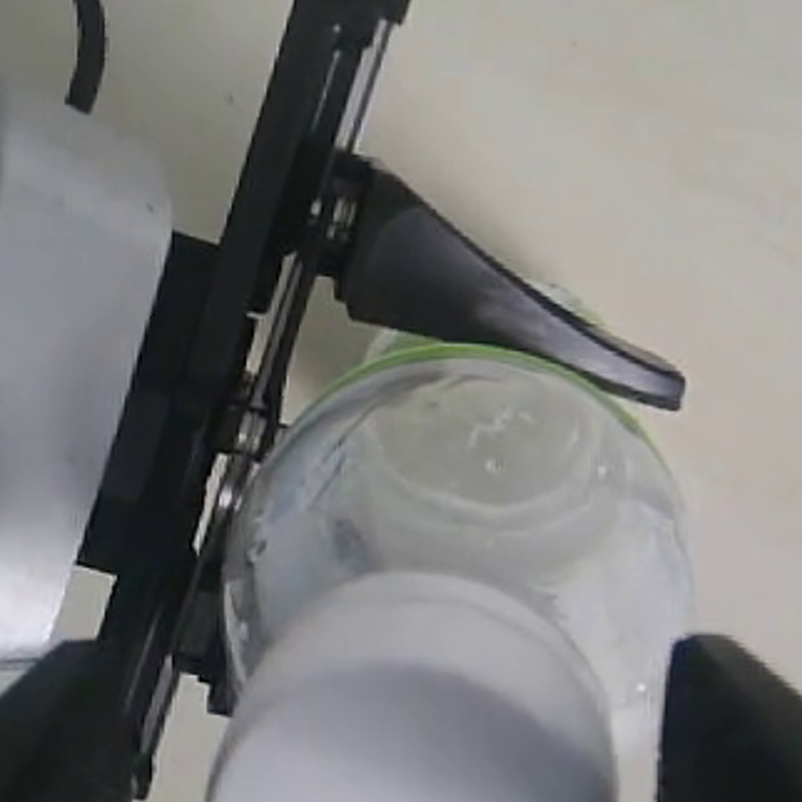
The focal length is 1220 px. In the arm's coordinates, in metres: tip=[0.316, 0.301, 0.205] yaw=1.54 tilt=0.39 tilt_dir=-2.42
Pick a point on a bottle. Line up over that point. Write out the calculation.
Bottle: at (457, 584)
Where the gripper would land: (401, 732)
Offset right in the picture: about 0.003 m
Offset up in the picture: about 0.013 m
Picture right, in the arm's axes = (cos(yaw), sin(yaw)) = (cos(1.54), sin(1.54)) = (0.031, 1.000)
Picture up, in the arm's axes = (-sin(yaw), cos(yaw)) = (-1.000, 0.031)
Move = offset right * picture right + offset up * picture up = 0.003 * (0.031, 1.000) + 0.013 * (-1.000, 0.031) = (-0.013, 0.003) m
Target = tip + move = (0.316, 0.301) + (-0.013, 0.003) = (0.303, 0.304) m
Length of the move = sqrt((-0.013)^2 + 0.003^2) = 0.013 m
Lined up to begin with (within 0.02 m)? 0.013 < 0.02, so yes
